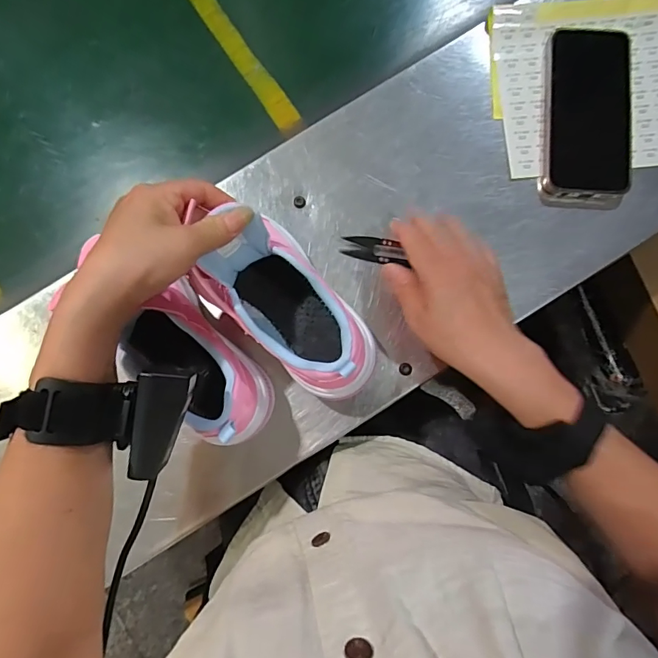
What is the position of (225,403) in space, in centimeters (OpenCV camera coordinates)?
(-7.5, 5.4, 32.5)

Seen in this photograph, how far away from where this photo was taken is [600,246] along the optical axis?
0.425 meters

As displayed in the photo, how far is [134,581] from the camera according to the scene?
102.1 centimetres

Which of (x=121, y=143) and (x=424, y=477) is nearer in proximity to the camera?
(x=424, y=477)

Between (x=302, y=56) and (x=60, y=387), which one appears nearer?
(x=60, y=387)

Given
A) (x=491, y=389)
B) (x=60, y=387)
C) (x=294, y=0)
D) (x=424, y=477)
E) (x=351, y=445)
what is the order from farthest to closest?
(x=294, y=0), (x=351, y=445), (x=424, y=477), (x=491, y=389), (x=60, y=387)

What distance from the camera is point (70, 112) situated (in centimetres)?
46.1

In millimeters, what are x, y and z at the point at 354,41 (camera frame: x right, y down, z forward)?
(73, -825, 1298)

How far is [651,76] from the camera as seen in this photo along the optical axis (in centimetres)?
43.7

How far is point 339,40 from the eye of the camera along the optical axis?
51.56 inches

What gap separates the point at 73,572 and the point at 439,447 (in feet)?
1.089

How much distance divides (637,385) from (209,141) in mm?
609

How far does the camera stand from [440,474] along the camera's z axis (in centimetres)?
40.8

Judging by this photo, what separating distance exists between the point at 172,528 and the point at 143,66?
0.463m

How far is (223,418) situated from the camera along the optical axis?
0.322 m

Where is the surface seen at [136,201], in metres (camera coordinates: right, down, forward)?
(-0.118, -0.079, 0.275)

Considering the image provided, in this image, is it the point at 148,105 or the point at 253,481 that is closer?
the point at 253,481

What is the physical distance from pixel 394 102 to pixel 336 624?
1.419 feet

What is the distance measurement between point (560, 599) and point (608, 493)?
5.20 inches

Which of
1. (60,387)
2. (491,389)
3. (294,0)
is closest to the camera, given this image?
(60,387)

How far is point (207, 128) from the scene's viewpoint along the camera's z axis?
466 mm

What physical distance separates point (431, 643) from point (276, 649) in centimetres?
7.3

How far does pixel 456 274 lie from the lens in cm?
34.0
